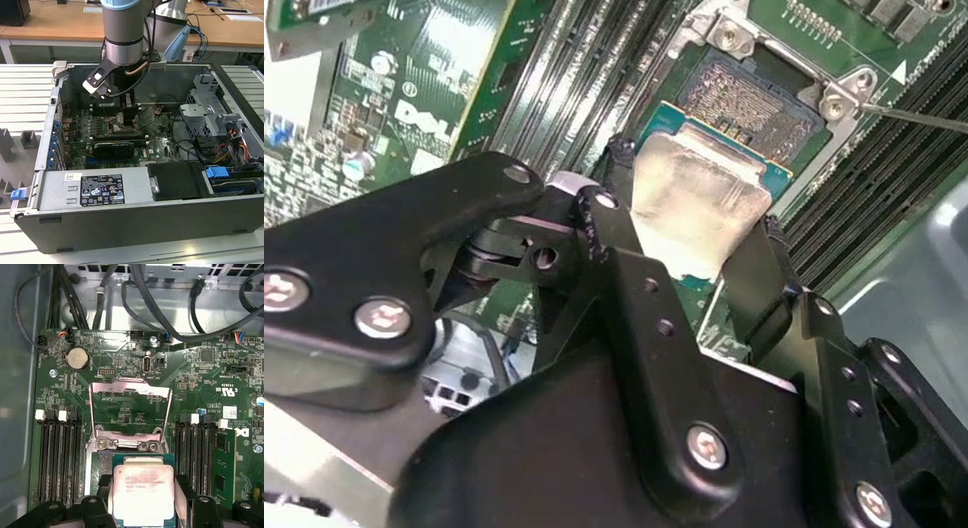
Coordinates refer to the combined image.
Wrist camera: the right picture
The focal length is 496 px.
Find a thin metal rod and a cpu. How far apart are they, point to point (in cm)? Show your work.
Thin metal rod: pixel (956, 125), depth ≈ 13.3 cm
Cpu: pixel (702, 200), depth ≈ 14.7 cm
Gap across the image ≈ 7.1 cm
Depth gap = 14.7 − 13.3 = 1.4 cm
Straight-line distance = √(gap across the image² + depth gap²) = √(7.1² + 1.4²) = 7.2 cm
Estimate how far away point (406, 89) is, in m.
0.178
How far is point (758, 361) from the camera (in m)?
0.120
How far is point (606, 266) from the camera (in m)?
0.089
